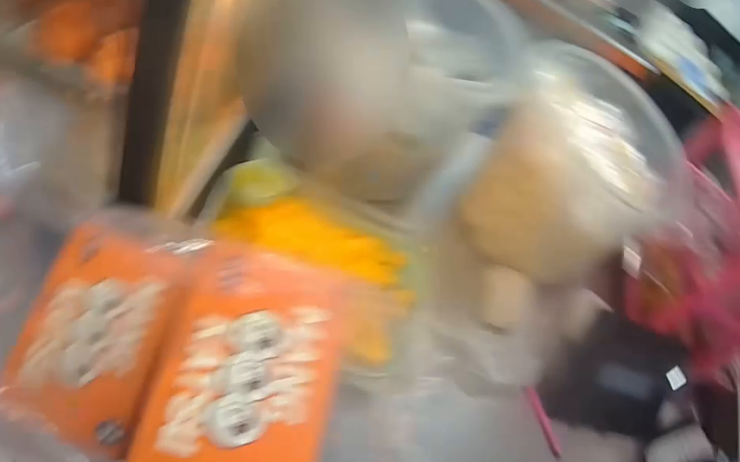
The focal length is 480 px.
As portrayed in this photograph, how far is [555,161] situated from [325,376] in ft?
1.53

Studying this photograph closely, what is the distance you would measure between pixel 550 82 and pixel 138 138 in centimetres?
52.3

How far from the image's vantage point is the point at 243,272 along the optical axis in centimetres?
32.0

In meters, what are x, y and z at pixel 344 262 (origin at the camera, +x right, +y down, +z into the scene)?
(-0.029, 0.036, 0.559)

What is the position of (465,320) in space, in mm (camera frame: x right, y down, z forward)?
(123, 112, 597)

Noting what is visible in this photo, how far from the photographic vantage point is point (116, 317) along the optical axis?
0.33 m

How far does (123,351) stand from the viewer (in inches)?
12.51

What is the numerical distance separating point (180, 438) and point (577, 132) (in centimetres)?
59.3

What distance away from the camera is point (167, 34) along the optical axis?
0.28m

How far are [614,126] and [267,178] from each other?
19.93 inches

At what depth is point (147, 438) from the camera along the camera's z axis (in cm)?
24.6

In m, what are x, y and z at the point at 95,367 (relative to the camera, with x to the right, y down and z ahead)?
(-0.195, 0.105, 0.302)

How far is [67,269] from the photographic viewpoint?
0.33 metres

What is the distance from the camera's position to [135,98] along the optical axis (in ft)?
1.03

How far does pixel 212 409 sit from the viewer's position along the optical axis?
0.27 m

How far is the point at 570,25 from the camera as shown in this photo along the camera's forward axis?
1.35m

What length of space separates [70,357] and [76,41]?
0.34 m

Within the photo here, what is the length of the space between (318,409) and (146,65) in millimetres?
261
